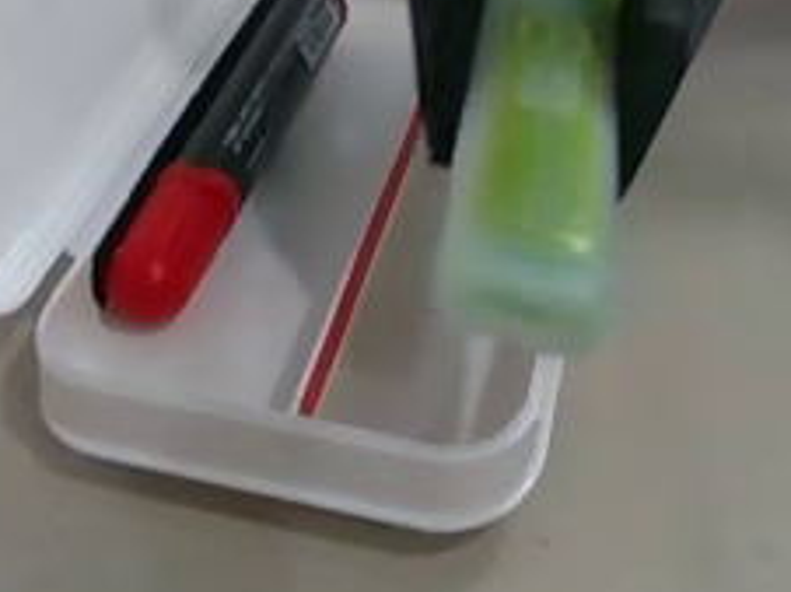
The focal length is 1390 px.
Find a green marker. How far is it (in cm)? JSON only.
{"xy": [526, 264], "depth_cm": 18.0}
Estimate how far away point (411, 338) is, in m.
0.251
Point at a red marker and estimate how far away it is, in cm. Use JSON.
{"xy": [194, 208], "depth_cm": 25.6}
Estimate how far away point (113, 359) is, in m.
0.240
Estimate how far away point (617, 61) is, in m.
0.216
